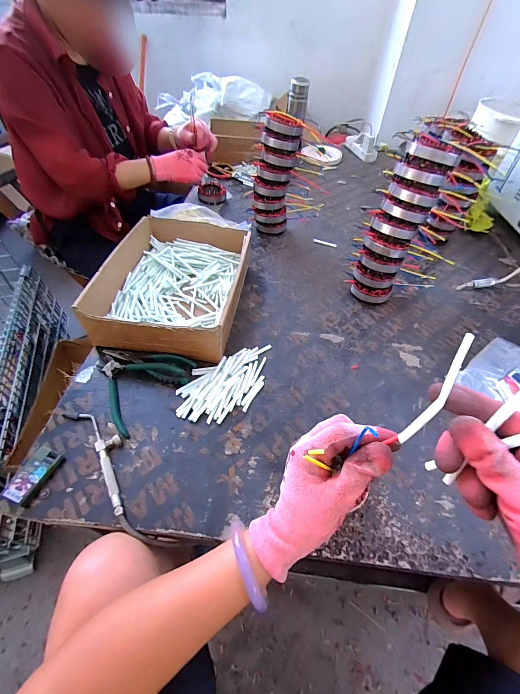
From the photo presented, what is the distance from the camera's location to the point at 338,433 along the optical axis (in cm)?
24.4

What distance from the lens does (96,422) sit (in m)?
0.446

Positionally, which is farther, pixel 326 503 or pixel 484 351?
pixel 484 351

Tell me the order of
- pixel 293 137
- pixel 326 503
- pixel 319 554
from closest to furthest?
pixel 326 503 < pixel 319 554 < pixel 293 137

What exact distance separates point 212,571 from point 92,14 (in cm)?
95.4

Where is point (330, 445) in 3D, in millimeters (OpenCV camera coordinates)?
(56, 78, 243)

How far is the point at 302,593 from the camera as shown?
2.526 ft

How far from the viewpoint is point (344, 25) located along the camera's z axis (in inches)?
54.95

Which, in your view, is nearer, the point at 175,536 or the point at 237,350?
the point at 175,536

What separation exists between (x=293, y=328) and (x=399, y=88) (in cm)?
122.5

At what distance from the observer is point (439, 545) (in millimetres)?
375

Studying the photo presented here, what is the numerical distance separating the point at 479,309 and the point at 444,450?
59.7 centimetres

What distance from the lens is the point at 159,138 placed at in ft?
2.959

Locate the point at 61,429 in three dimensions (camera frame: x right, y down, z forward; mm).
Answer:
(-283, 117, 436)

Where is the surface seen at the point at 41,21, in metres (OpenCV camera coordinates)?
(-0.460, -0.687, 0.644)

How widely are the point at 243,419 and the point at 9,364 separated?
69.1 cm

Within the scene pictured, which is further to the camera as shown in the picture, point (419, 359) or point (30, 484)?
point (419, 359)

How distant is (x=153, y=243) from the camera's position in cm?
67.6

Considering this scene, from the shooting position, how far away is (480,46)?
1087 mm

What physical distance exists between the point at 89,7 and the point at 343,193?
0.763 m

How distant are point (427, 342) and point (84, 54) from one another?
2.936 ft

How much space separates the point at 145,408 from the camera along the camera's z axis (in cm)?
47.6

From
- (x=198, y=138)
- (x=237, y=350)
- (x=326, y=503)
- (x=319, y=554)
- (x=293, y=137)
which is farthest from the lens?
(x=198, y=138)
